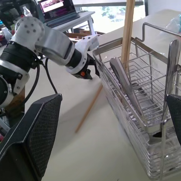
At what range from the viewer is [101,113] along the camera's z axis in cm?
37.1

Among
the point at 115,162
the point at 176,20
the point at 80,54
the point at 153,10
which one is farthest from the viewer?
the point at 153,10

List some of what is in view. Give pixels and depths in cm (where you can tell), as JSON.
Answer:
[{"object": "grey utensil", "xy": [123, 80], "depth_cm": 17.9}, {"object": "shiny metal spoon", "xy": [171, 64]}]

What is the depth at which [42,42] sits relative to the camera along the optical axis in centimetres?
30.3

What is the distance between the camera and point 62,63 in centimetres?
34.6

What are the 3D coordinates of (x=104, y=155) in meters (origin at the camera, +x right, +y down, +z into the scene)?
(0.026, 0.123, 0.281)

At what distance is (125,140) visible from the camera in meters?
0.294

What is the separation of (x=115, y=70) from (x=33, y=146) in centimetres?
13.6

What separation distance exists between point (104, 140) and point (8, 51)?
10.14 inches

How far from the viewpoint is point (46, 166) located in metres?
0.072

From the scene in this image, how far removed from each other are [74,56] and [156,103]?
211mm

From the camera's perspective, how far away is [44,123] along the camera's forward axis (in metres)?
0.071

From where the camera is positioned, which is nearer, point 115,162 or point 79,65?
point 115,162

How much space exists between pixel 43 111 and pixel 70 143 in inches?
10.83

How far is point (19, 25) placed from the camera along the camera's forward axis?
0.286 m

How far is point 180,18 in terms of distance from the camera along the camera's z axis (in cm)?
52.2

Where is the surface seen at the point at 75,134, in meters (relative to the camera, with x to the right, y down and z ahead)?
(-0.035, 0.101, 0.341)

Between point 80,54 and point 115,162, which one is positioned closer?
point 115,162
